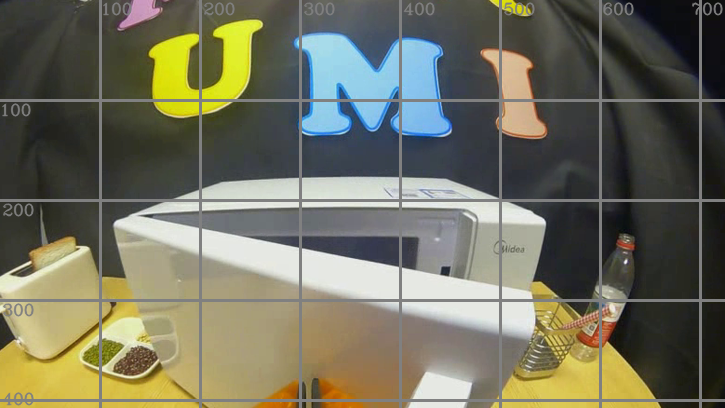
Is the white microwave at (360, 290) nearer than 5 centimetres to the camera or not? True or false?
false
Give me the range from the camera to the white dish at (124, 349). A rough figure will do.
about 30 centimetres
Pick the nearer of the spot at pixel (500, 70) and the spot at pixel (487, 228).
the spot at pixel (487, 228)
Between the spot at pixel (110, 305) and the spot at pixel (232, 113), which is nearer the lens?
the spot at pixel (110, 305)
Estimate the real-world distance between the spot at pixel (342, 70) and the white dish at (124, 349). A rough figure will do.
about 76 centimetres
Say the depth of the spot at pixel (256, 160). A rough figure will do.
about 67 centimetres
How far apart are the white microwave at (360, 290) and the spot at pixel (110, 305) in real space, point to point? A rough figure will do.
about 61 centimetres
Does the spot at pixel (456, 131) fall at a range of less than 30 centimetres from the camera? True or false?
false
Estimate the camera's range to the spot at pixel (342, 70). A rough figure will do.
about 65 centimetres
